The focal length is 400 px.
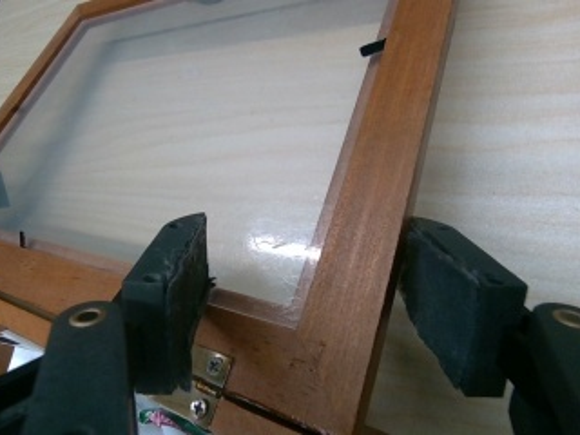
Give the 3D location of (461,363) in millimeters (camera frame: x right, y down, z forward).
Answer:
(31, 27, 73)

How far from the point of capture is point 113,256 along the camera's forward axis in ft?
0.633

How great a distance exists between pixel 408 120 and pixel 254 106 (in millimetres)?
115

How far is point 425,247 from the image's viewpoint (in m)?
0.083

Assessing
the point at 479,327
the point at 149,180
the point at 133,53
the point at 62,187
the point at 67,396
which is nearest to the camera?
the point at 67,396

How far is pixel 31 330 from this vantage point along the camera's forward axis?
10.6 cm

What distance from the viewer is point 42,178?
0.830 feet

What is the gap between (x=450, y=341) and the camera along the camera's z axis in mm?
76

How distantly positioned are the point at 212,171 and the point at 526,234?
13.1 cm

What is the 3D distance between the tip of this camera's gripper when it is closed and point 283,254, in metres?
0.043

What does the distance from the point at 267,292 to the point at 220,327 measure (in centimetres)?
6.8

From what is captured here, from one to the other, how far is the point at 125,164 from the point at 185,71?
66mm

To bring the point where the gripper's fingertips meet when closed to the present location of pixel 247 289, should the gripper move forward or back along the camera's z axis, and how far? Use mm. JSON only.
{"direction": "forward", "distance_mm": 42}

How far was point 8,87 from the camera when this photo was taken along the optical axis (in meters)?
0.340

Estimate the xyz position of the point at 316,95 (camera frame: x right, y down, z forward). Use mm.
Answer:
(12, -56, 181)

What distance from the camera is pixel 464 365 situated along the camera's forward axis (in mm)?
72

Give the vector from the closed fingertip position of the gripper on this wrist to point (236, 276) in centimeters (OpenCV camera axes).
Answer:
(-2.5, 1.8, 4.7)

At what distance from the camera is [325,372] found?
2.86 inches

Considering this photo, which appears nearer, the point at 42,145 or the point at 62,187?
the point at 62,187

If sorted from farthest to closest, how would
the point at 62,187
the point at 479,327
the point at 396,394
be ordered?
the point at 62,187 → the point at 396,394 → the point at 479,327

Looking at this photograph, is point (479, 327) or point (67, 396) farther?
point (479, 327)

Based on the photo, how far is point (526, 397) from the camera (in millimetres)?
65

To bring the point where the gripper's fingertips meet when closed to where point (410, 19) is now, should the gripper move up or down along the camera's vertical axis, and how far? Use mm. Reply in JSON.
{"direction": "up", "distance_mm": 63}

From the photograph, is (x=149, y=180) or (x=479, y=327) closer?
(x=479, y=327)

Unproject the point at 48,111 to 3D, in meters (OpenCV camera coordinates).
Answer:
(-0.183, -0.080, 0.287)

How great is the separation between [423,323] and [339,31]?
0.506 ft

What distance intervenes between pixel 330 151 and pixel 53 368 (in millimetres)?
133
